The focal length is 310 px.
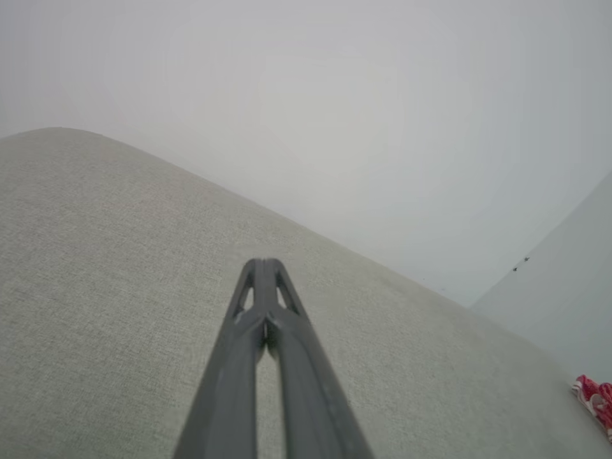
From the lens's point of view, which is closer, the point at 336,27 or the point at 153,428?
the point at 153,428

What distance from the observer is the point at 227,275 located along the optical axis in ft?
1.060

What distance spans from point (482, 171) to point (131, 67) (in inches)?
30.94

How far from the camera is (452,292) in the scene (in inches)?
36.04

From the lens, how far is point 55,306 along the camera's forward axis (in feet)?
0.672

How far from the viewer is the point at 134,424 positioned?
18.4 cm

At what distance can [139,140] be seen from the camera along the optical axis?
2.122 ft

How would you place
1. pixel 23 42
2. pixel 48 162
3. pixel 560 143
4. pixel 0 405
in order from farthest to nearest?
pixel 560 143
pixel 23 42
pixel 48 162
pixel 0 405

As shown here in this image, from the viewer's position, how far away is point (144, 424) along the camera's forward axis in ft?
0.615

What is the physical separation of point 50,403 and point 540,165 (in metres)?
0.925

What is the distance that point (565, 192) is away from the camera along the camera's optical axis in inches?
31.35

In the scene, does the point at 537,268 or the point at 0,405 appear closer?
the point at 0,405

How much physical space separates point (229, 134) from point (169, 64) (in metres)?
0.180

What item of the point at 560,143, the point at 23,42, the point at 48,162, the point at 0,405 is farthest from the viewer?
the point at 560,143

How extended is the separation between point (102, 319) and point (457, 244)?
816 mm

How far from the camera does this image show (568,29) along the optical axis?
2.032 ft

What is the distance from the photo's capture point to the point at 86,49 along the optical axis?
0.556 metres

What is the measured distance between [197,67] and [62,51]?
278 millimetres

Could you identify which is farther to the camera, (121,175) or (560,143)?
(560,143)

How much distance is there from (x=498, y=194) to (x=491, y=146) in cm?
12.3

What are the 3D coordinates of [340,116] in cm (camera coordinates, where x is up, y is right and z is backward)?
(23.6, 7.0, -66.2)

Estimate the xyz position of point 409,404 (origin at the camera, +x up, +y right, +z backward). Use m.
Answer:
(-0.166, 0.097, -0.317)

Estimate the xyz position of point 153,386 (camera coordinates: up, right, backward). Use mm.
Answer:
(-107, -103, -204)
